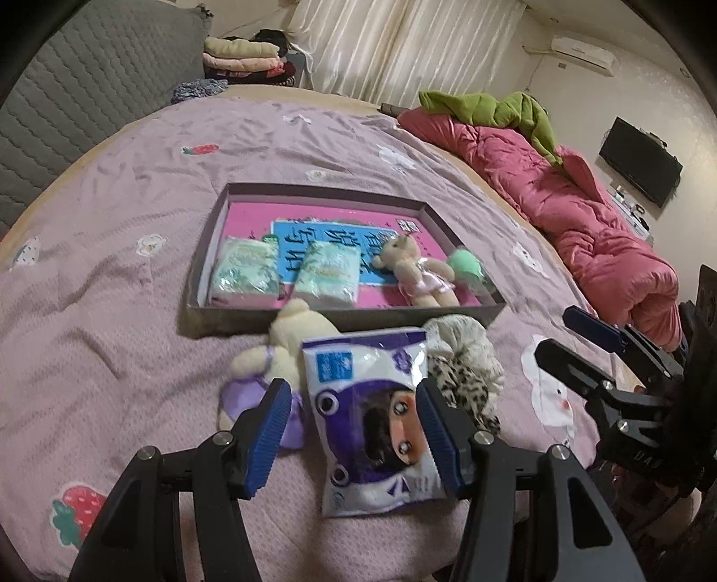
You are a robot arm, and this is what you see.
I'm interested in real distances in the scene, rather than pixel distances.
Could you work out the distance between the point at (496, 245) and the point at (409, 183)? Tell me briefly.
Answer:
Around 204 millimeters, point to point.
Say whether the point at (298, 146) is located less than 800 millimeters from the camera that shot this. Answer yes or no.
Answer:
yes
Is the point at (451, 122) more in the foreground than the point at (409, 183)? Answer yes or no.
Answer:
no
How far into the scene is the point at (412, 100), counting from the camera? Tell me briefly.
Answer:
Roughly 2175 millimeters.
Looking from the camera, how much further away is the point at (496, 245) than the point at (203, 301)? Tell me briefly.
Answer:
Looks like 237 millimeters.
